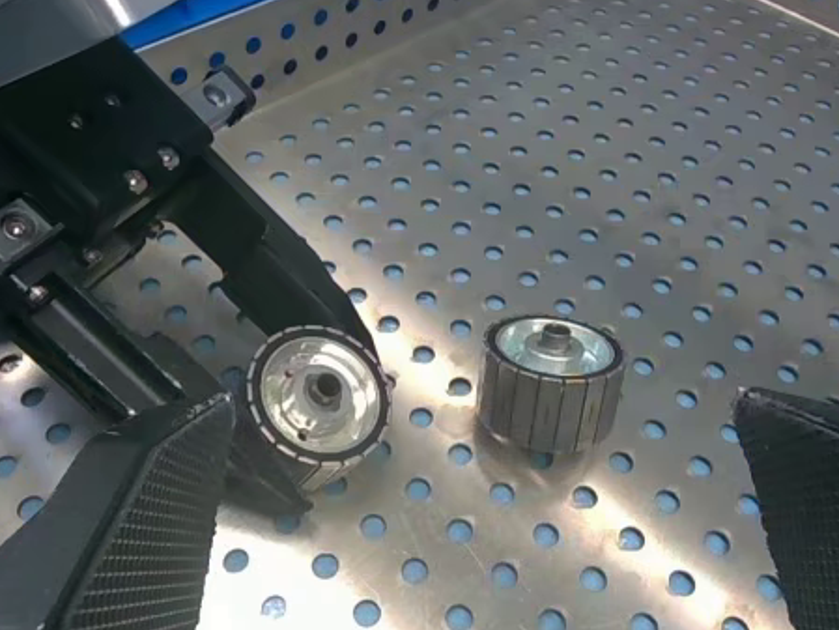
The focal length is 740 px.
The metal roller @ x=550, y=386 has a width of 3.6 cm.
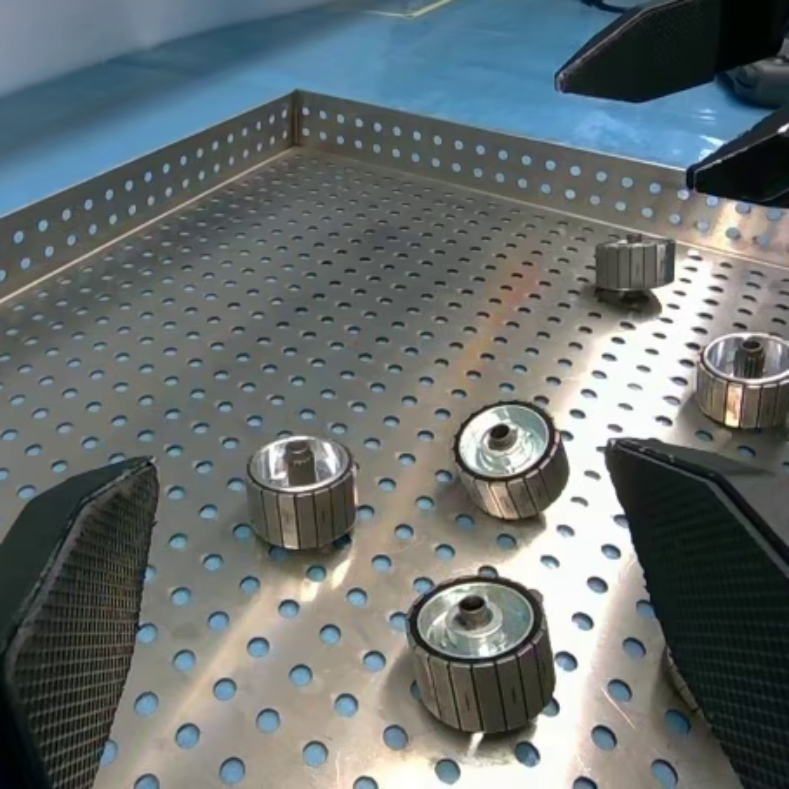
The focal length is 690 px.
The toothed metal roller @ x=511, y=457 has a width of 3.3 cm.
